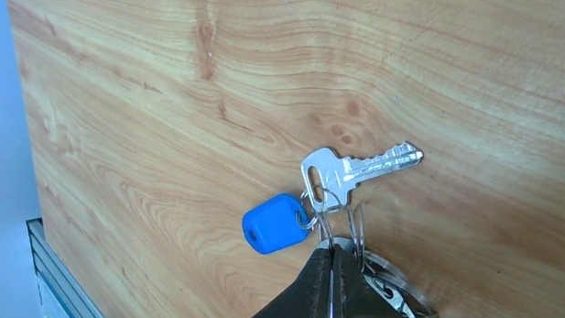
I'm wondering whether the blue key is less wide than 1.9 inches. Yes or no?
yes
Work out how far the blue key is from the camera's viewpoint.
about 6.7 inches
